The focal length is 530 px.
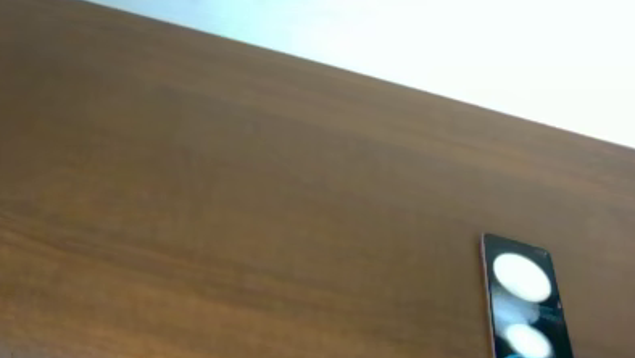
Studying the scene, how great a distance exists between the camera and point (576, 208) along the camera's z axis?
62.3 cm

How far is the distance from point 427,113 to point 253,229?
0.33 metres

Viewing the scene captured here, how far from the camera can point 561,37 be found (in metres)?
0.69

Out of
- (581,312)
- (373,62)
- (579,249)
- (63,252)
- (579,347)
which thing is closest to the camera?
(63,252)

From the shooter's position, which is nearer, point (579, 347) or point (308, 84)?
point (579, 347)

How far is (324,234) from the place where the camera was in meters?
0.48

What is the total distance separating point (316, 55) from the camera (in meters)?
0.72

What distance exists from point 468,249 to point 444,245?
0.086 ft

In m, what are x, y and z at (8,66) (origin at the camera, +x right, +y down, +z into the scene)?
(-0.333, -0.121, 0.547)

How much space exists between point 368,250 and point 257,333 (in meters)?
0.14

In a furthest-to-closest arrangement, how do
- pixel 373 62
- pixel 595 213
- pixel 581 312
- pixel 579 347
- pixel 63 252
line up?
pixel 373 62 → pixel 595 213 → pixel 581 312 → pixel 579 347 → pixel 63 252

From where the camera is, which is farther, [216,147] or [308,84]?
[308,84]

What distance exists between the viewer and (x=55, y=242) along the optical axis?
39.5cm

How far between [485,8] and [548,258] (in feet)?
1.05

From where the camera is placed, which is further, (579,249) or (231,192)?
(579,249)

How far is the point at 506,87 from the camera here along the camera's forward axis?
0.73 meters

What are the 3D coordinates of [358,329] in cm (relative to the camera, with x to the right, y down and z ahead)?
(3.2, 12.0, 41.3)

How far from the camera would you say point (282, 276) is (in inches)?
17.01

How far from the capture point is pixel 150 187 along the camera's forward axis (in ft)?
1.53

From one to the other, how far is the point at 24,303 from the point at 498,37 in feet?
2.01

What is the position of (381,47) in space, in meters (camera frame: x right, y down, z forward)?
(0.081, -0.170, 0.711)

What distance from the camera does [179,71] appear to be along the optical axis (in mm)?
625

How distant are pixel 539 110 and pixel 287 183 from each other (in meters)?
0.41
